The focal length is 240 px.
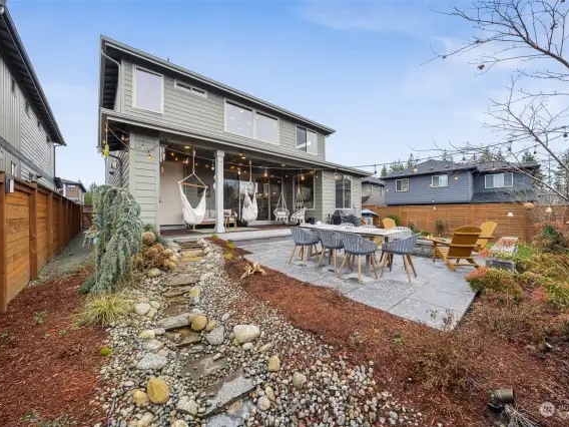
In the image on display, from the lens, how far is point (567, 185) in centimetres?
207

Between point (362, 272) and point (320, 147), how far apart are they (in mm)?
8282

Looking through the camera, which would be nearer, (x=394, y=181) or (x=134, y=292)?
(x=134, y=292)

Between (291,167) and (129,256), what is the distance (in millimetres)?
7668

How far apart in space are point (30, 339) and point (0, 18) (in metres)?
7.58

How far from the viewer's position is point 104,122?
5.48 meters

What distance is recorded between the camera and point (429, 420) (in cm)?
156

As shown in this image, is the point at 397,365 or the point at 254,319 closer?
the point at 397,365

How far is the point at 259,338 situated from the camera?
2479 mm

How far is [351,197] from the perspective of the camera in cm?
1132

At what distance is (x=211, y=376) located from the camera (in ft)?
6.82

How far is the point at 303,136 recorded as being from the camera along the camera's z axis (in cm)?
1077

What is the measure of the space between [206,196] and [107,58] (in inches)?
189

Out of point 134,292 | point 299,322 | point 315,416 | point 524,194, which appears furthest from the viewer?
point 524,194

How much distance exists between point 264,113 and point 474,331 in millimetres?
9180

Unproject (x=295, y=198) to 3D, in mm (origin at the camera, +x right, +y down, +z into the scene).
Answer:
(510, -695, 10972)

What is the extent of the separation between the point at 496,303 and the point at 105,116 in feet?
24.9

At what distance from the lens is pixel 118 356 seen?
7.17 feet

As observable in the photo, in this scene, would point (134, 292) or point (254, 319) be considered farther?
point (134, 292)

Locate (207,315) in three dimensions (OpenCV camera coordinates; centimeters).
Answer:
(-94, 124, 294)

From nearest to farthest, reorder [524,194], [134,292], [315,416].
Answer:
[315,416] → [134,292] → [524,194]

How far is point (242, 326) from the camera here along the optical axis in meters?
2.59

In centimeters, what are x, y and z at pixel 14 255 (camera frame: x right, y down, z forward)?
(-354, 54, 325)
